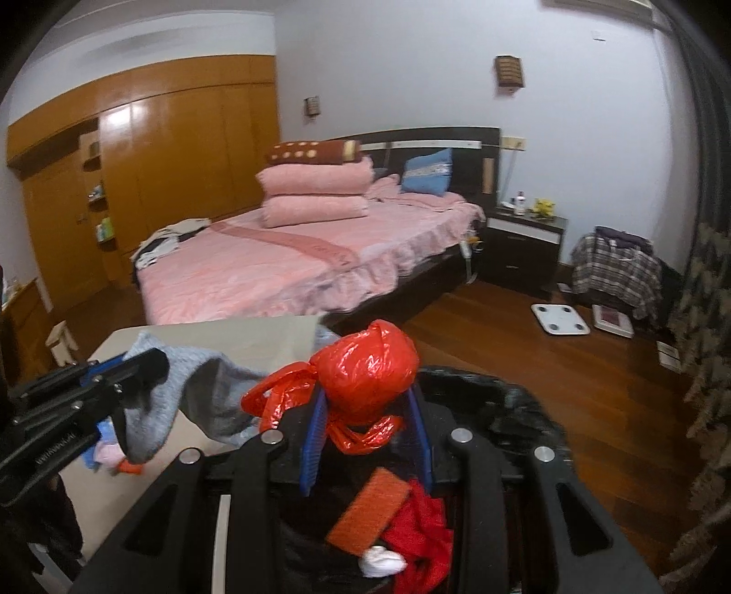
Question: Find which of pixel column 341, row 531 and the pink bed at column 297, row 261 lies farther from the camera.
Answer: From the camera's viewpoint, the farther of pixel column 341, row 531 and the pink bed at column 297, row 261 is the pink bed at column 297, row 261.

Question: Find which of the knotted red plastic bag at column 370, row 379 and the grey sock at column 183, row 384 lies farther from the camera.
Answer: From the camera's viewpoint, the farther of the knotted red plastic bag at column 370, row 379 and the grey sock at column 183, row 384 is the grey sock.

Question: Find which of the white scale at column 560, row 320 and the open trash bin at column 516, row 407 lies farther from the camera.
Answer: From the camera's viewpoint, the farther of the white scale at column 560, row 320 and the open trash bin at column 516, row 407 is the white scale.

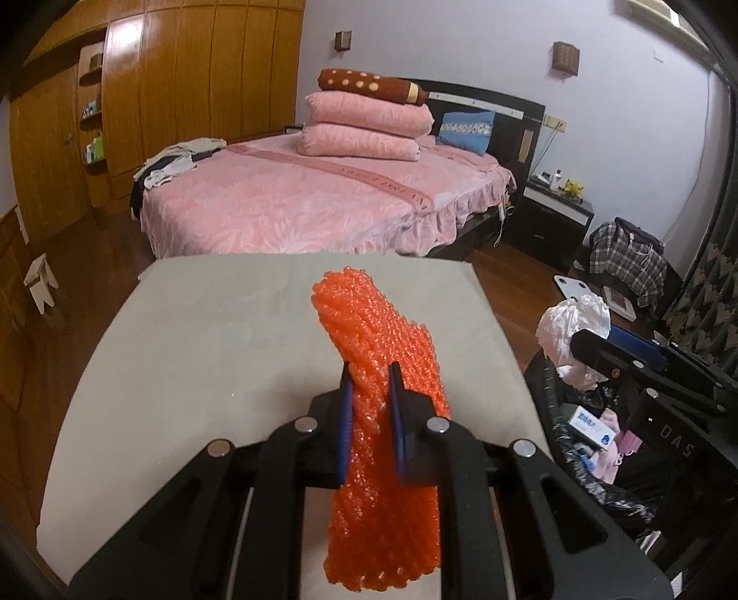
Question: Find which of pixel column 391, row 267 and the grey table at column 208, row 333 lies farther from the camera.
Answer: From the camera's viewpoint, the farther of pixel column 391, row 267 and the grey table at column 208, row 333 is pixel column 391, row 267.

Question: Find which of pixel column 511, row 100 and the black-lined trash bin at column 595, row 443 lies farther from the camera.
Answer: From the camera's viewpoint, the farther of pixel column 511, row 100 and the black-lined trash bin at column 595, row 443 is pixel column 511, row 100.

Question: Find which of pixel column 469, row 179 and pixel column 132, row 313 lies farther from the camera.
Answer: From the camera's viewpoint, the farther of pixel column 469, row 179 and pixel column 132, row 313 is pixel column 469, row 179.

